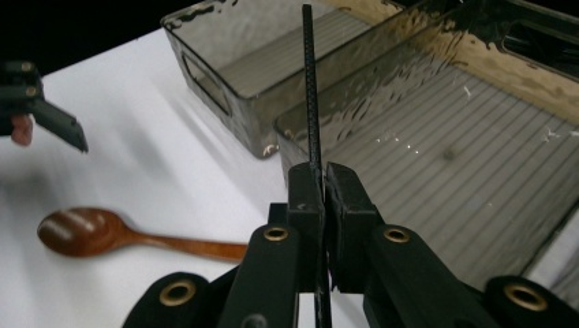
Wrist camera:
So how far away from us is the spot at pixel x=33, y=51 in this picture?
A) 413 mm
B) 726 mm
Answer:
A) 413 mm
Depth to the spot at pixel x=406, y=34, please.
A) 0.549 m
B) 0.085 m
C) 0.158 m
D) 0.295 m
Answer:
D) 0.295 m
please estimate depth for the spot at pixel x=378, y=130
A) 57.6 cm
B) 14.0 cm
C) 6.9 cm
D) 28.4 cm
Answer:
D) 28.4 cm
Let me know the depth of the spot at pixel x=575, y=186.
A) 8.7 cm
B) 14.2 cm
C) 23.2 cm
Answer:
C) 23.2 cm
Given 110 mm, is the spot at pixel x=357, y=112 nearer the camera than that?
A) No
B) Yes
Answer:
A) No
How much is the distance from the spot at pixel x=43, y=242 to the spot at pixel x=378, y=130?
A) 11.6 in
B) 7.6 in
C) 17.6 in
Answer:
A) 11.6 in
